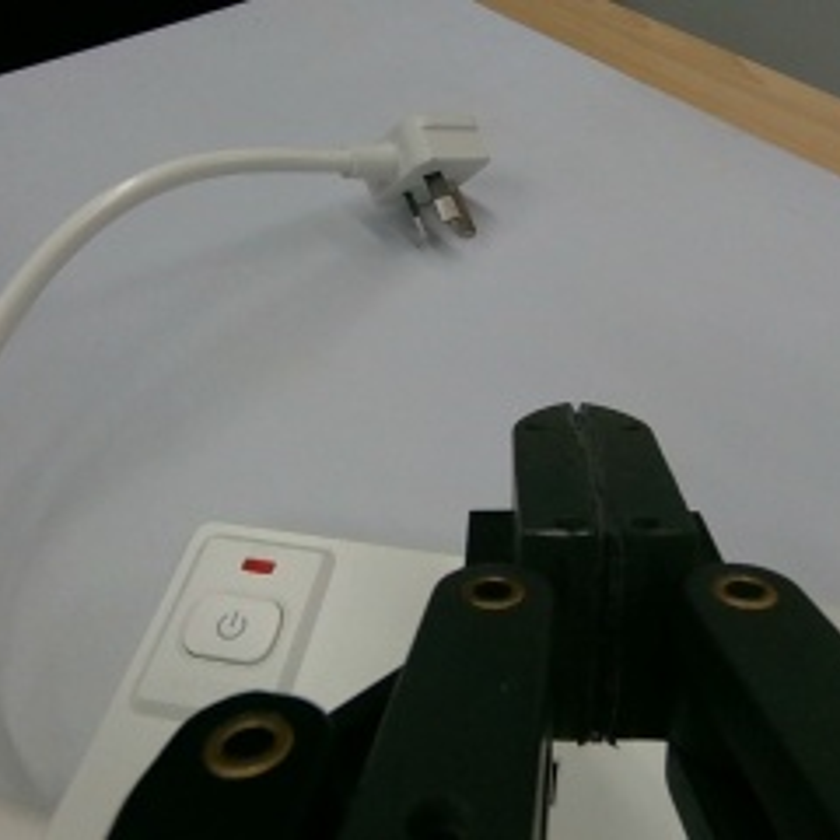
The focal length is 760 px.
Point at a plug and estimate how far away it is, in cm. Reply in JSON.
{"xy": [425, 159], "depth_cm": 24.4}
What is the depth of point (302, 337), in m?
0.237
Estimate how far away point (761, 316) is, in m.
0.242
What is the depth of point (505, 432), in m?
0.212
